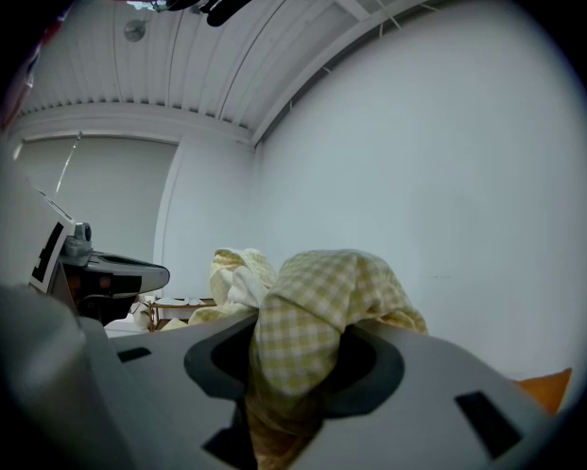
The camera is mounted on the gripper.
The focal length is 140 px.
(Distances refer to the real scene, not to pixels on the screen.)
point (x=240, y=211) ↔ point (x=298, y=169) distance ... 0.9 meters
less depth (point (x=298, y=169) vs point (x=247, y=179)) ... point (x=298, y=169)
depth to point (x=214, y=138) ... 1.5 meters
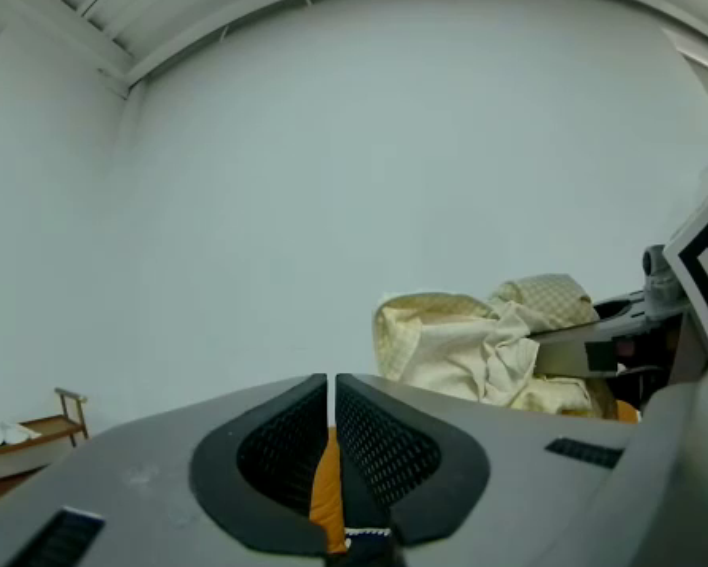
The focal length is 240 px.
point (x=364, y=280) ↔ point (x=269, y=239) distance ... 0.4 meters
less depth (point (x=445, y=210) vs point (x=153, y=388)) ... point (x=445, y=210)
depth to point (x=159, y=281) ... 0.9 meters
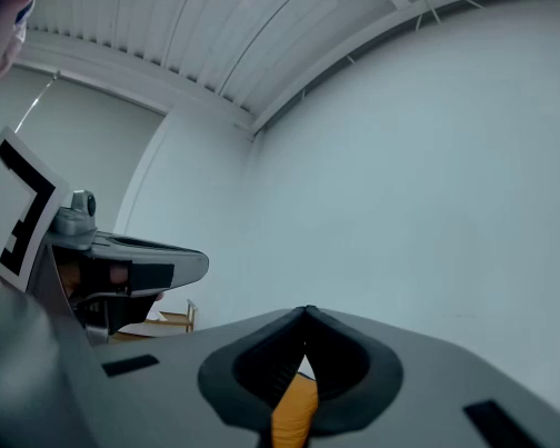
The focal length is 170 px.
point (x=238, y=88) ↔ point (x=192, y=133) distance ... 0.7 meters
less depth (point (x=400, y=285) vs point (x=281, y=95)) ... point (x=400, y=285)
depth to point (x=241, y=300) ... 1.2 meters
